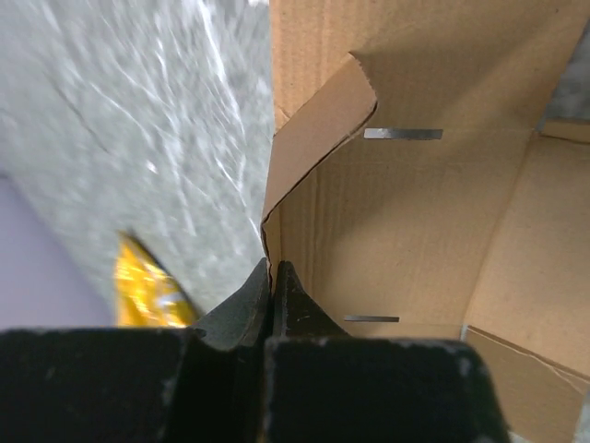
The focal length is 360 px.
From the camera, how far is pixel [418, 155]?
5.6 inches.

Tell me the distance from the viewpoint to pixel [412, 20].
4.6 inches.

camera to pixel [553, 381] distance pls
6.6 inches.

Now determine: pixel [43, 226] or pixel [44, 141], which is farther from the camera?
Pixel [43, 226].

distance camera pixel [487, 106]
5.1 inches.

